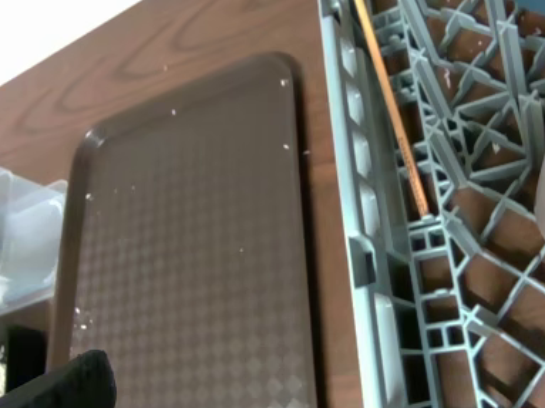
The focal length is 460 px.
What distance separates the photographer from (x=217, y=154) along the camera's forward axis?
47.2 cm

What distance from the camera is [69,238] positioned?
21.19 inches

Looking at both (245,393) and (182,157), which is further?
(182,157)

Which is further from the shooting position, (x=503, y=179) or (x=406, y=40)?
(x=406, y=40)

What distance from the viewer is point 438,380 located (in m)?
0.29

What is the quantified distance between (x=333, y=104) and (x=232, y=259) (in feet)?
0.61

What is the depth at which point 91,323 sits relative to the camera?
19.30 inches

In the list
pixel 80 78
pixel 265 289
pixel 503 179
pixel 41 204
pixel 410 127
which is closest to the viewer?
pixel 503 179

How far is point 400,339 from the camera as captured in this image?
0.931ft

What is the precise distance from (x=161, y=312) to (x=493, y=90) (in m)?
0.35

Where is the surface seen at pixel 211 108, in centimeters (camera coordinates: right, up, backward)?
(-6.2, 9.9, -49.7)

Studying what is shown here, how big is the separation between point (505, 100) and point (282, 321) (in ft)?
0.79

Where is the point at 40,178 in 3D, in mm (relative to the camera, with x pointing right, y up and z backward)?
(-291, 32, -627)

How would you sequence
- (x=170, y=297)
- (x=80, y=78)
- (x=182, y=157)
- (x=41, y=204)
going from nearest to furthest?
(x=170, y=297) < (x=182, y=157) < (x=41, y=204) < (x=80, y=78)

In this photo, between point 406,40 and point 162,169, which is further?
point 162,169

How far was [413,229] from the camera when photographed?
12.73 inches

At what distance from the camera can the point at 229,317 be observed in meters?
0.40

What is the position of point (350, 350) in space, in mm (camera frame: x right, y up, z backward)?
(59, -109, -336)

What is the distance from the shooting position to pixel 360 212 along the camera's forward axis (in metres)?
0.26

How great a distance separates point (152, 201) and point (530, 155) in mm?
364

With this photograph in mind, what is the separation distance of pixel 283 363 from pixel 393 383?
0.14 meters

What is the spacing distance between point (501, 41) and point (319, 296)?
0.727 feet

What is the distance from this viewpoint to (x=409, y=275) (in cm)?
30.8
